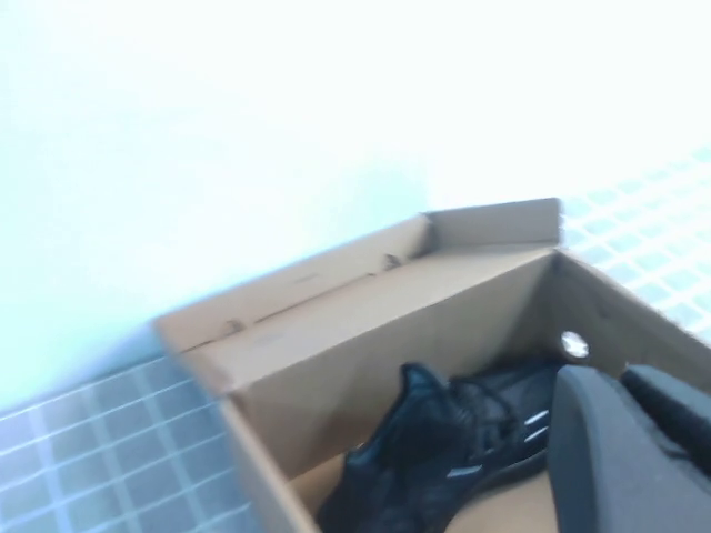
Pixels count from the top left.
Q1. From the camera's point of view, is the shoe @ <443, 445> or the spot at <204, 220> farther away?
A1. The more distant is the spot at <204, 220>.

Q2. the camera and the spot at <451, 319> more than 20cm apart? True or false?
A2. True

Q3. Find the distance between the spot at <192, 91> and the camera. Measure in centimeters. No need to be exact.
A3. Roughly 53cm.

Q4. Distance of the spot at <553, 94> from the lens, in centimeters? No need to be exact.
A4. 74cm from the camera.

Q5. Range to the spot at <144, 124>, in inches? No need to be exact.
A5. Roughly 21in from the viewpoint.

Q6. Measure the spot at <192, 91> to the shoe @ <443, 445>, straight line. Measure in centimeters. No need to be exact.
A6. Around 33cm.

